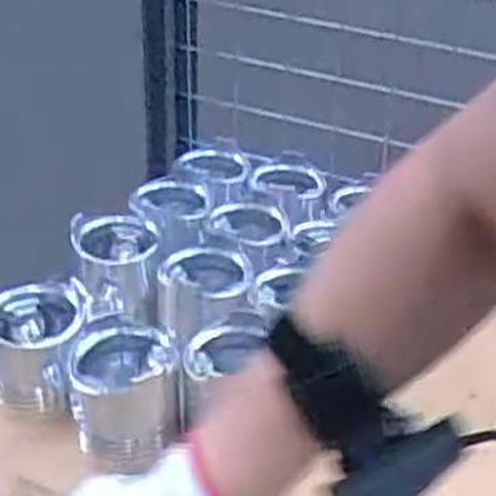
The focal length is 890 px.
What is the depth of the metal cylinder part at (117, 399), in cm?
72.0
